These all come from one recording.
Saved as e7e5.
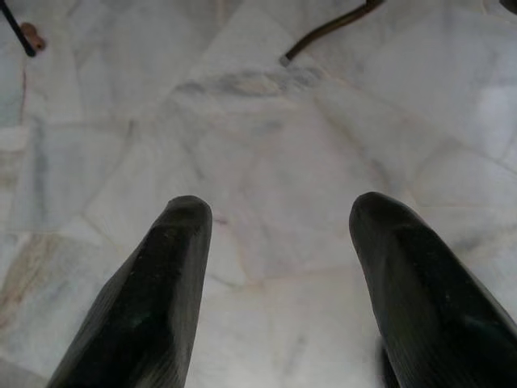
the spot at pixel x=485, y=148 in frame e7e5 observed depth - 687 mm
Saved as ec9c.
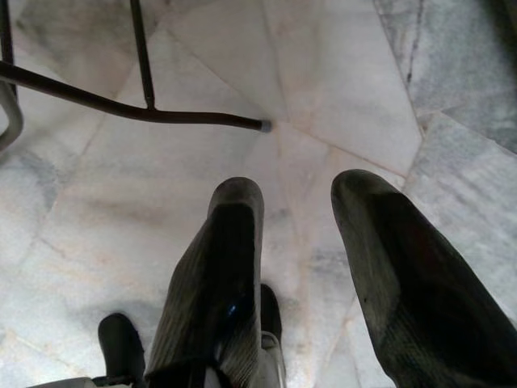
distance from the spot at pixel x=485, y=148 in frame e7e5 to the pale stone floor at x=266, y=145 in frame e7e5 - 469 mm
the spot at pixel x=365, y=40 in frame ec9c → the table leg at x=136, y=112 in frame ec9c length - 510 mm
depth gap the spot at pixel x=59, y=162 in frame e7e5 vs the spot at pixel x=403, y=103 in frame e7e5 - 123 mm
